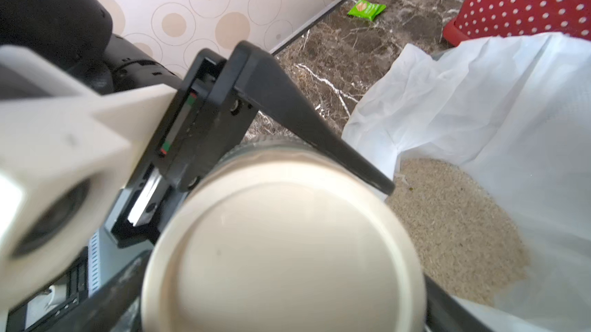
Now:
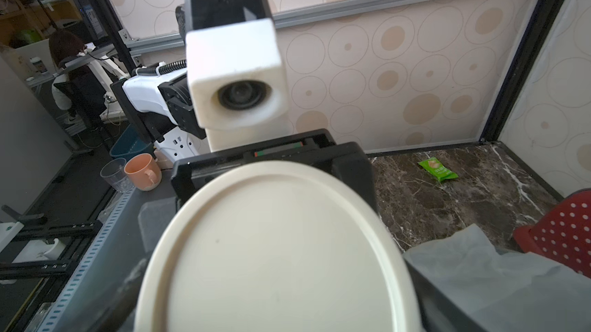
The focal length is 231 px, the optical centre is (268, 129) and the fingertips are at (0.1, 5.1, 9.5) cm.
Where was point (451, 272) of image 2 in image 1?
[399, 104]
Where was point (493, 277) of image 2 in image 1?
[435, 86]
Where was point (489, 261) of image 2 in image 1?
[429, 73]
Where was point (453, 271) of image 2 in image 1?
[400, 102]
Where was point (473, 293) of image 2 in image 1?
[423, 110]
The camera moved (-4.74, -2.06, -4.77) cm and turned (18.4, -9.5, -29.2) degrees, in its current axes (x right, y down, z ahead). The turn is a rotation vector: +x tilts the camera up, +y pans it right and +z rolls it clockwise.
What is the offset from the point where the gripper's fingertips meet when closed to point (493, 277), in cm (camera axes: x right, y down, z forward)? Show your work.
In image 1: (435, 86)
Lens distortion: small
With the camera's turn undone = (435, 86) rotated by (-18.4, 9.5, 29.2) degrees = (492, 275)
Disparity in y = 275 - 277 = -2 px, too small to triangulate
Depth by eye: about 21.9 cm
Right of the camera: about 21.3 cm
Down from the camera: about 13.1 cm
Offset = (right, down, depth) - fingertips = (21.3, 13.1, 21.9) - (0.1, 5.1, 9.5) = (21.2, 8.0, 12.4) cm
Is that point where the fingertips would close? no
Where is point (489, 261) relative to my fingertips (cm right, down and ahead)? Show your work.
In image 1: (429, 73)
Lens distortion: small
With the camera's turn undone = (429, 73) rotated by (-18.4, 9.5, 29.2) degrees = (488, 255)
Disparity in y = 255 - 261 = -6 px, too small to triangulate
Depth by eye: about 22.2 cm
Right of the camera: about 21.3 cm
Down from the camera: about 11.8 cm
Offset = (right, down, depth) - fingertips = (21.3, 11.8, 22.2) - (0.1, 5.1, 9.5) = (21.2, 6.7, 12.7) cm
Is that point where the fingertips would close? no
